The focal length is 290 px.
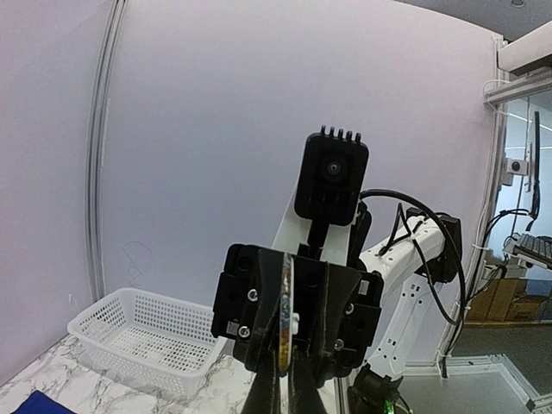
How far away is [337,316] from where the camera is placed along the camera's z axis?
12.8 centimetres

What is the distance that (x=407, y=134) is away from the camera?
0.597 meters

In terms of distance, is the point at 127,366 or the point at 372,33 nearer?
the point at 127,366

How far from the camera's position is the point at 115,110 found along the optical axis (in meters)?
0.663

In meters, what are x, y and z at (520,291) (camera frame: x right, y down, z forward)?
(2.486, 0.823, 2.243)

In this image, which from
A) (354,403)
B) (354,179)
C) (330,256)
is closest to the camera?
(354,179)

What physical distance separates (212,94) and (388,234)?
52.3 centimetres

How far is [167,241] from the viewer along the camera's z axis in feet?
2.319

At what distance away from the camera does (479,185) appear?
593 millimetres

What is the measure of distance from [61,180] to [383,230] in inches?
31.19

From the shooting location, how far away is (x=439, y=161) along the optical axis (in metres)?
0.597

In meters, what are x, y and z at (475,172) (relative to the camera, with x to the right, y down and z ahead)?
(0.467, -0.098, 0.589)

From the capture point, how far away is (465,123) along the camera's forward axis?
0.573 m

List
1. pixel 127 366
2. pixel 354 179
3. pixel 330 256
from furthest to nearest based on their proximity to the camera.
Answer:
pixel 127 366 → pixel 330 256 → pixel 354 179

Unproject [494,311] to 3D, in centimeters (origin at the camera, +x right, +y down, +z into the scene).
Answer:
(211.0, 98.0, 223.4)

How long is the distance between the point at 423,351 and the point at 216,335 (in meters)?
0.716

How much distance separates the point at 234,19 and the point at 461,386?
1090 millimetres

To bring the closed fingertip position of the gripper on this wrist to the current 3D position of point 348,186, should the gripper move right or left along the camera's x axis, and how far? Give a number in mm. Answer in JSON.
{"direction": "right", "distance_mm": 38}

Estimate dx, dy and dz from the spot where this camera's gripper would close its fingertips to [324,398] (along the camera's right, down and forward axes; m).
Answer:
(0.095, 0.359, 0.457)

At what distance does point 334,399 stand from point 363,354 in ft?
1.659

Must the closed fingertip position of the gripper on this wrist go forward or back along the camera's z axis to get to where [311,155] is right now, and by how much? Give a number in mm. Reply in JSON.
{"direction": "forward", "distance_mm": 72}

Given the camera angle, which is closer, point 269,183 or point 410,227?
point 410,227

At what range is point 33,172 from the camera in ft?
1.580

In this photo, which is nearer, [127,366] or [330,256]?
[330,256]

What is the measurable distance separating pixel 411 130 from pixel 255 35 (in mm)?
422

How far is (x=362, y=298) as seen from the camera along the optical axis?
180 mm

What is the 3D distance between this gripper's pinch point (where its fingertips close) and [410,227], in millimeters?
350
